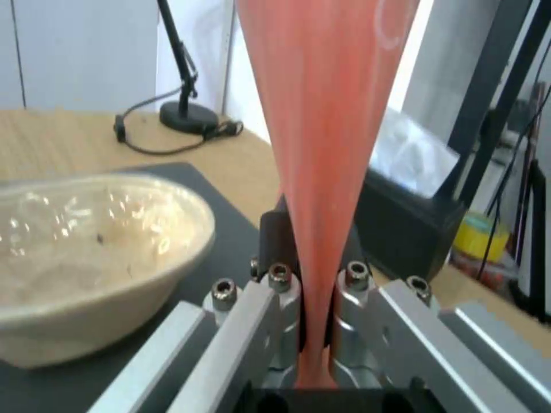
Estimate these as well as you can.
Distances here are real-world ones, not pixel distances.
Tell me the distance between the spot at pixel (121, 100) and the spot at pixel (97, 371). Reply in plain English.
Between the spot at pixel (121, 100) and the spot at pixel (97, 371), the distance is 41.0 inches.
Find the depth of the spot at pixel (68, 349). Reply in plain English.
Relative to the camera, the spot at pixel (68, 349) sits at a depth of 8.0 inches.
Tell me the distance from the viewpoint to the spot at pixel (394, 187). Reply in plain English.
The distance from the camera to the spot at pixel (394, 187) is 15.9 inches.
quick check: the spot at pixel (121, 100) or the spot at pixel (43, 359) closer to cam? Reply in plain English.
Of the spot at pixel (121, 100) and the spot at pixel (43, 359), the lower depth value goes to the spot at pixel (43, 359).
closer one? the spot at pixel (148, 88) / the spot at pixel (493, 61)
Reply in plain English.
Between the spot at pixel (493, 61) and the spot at pixel (148, 88), the nearer to the camera turns out to be the spot at pixel (493, 61).
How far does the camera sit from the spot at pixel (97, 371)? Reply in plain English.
The camera is separated from the spot at pixel (97, 371) by 8.2 inches.
